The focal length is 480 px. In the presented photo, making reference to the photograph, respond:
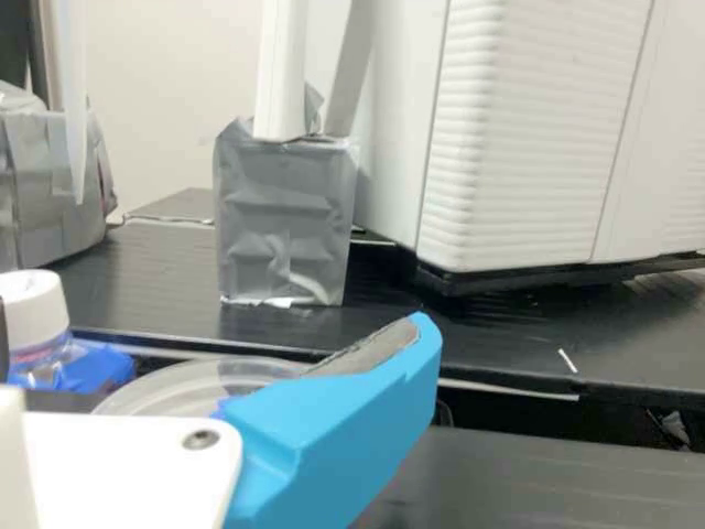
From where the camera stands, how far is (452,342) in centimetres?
30.0

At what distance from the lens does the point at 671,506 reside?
6.88 inches

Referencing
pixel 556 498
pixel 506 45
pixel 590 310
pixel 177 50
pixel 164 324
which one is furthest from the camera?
pixel 177 50

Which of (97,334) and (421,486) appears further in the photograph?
(97,334)

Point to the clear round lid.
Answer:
[182, 386]

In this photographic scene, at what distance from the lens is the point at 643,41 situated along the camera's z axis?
1.016 feet

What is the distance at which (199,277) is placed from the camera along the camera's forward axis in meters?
0.387

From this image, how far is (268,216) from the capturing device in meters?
0.324

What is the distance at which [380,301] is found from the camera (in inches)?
14.12

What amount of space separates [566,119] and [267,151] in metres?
0.190

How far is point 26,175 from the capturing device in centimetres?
35.2

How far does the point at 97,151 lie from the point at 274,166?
24.4cm

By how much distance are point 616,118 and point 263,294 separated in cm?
26.6

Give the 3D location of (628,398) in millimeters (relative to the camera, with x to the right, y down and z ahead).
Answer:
(147, 73, 263)

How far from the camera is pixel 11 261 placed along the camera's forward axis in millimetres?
357

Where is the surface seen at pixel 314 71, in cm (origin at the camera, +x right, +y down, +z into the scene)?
(-4.0, -18.1, 45.1)

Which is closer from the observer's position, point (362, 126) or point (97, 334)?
point (97, 334)

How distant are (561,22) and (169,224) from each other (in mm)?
432
